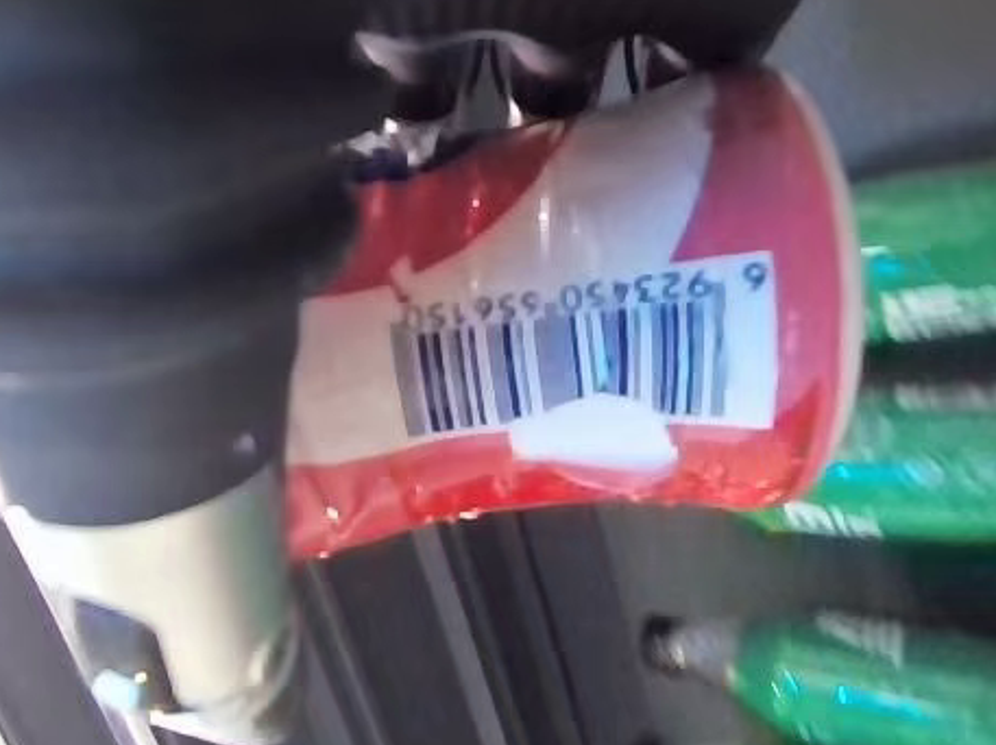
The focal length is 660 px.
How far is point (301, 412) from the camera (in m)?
0.10
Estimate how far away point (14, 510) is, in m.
0.07
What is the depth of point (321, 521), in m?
0.10
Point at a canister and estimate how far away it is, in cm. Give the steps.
Location: (617, 338)
Opposite edges: (542, 125), (586, 501)
Span in the image = sqrt((586 - 542)^2 + (501 - 125)^2) = 379 px
Real span ≈ 5.6 cm
Depth = focal length * real span / span in the image = 660 * 5.6 / 379 = 9.8 cm
